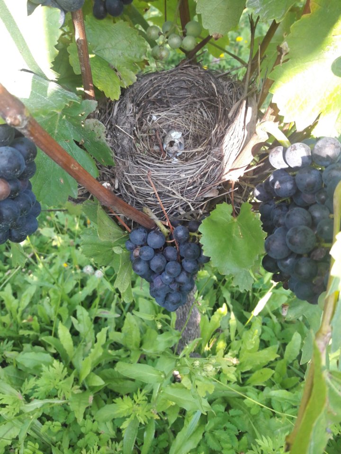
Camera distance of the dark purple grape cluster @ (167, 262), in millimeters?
486 millimeters

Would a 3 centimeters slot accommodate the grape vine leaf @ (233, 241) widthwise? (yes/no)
No

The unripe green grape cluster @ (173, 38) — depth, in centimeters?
54.1 centimeters

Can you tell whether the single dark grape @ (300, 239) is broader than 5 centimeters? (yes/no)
No

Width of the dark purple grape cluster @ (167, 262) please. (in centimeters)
6.5 centimeters

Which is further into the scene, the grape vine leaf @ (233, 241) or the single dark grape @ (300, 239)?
The grape vine leaf

